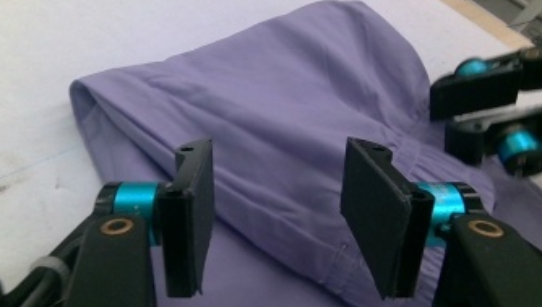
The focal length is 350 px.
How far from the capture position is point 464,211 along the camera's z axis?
0.264ft

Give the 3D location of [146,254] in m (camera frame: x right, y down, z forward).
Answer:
(-0.022, 0.018, 0.060)

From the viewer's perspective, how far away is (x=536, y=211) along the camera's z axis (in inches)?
8.28

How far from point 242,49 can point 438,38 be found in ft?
0.704

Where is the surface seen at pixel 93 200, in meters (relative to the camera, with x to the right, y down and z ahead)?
(-0.068, 0.018, 0.129)

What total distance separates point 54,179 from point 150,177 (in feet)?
0.120

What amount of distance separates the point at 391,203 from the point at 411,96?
0.471 ft

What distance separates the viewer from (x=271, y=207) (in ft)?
0.430

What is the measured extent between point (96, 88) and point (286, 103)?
8.6 centimetres

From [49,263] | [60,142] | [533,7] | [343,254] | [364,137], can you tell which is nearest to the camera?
[49,263]

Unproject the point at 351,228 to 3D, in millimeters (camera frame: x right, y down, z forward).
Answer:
(23, 21, 102)

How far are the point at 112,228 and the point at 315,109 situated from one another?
5.02 inches

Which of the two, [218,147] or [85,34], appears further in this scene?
[85,34]

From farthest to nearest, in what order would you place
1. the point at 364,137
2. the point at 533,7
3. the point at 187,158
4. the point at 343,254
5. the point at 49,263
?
the point at 533,7 → the point at 364,137 → the point at 343,254 → the point at 187,158 → the point at 49,263

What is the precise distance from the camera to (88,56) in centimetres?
17.5

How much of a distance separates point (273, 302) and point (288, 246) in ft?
0.073

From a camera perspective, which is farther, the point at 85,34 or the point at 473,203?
the point at 85,34

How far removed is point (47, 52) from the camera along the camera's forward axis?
16.7cm

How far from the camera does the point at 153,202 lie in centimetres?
7.7

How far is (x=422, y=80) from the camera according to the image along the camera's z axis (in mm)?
214

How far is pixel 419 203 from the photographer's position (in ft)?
0.245

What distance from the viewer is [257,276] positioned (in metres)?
0.132
